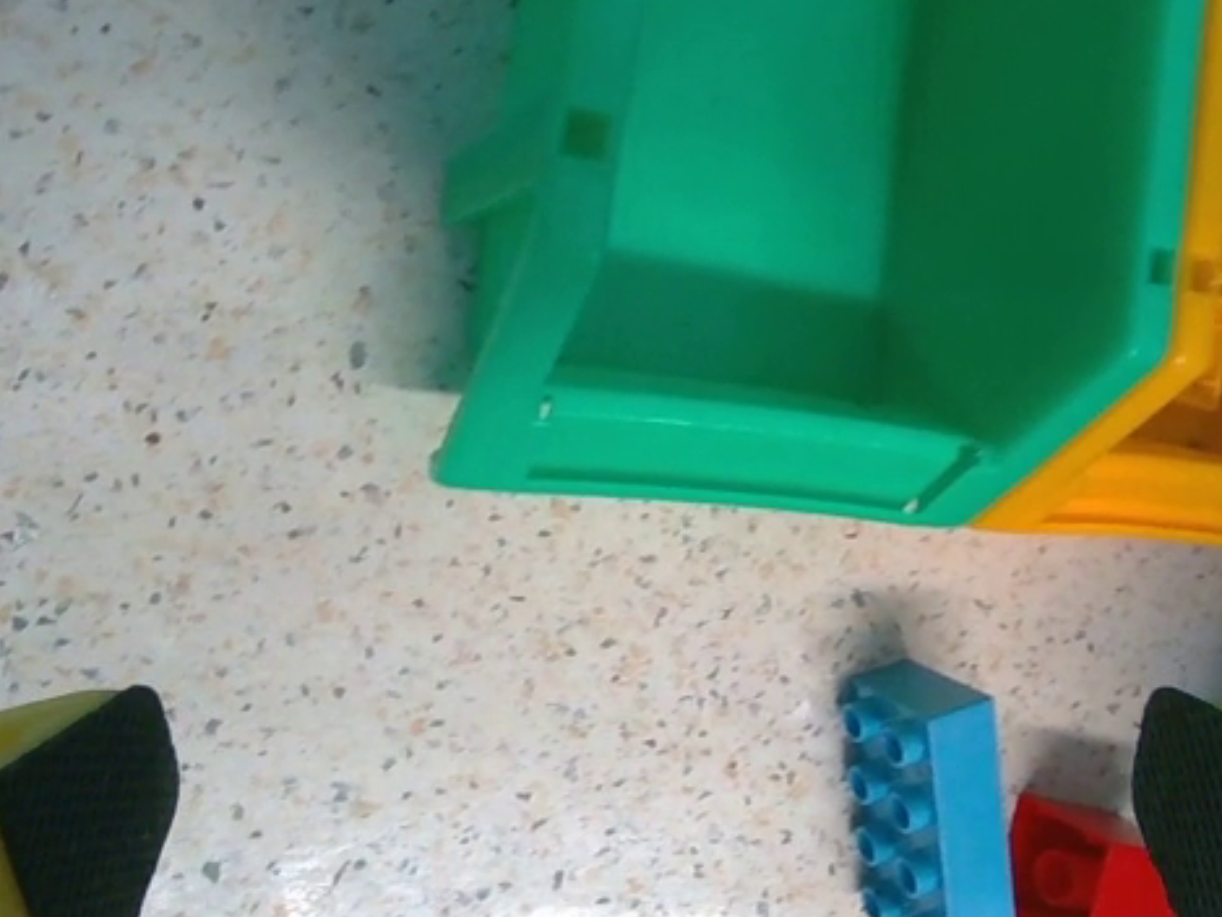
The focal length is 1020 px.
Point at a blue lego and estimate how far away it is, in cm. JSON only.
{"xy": [934, 847], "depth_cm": 23.0}
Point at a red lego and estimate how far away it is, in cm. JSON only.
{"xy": [1085, 874], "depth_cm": 25.3}
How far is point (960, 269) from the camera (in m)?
0.227
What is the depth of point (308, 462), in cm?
20.3
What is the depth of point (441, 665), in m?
0.214
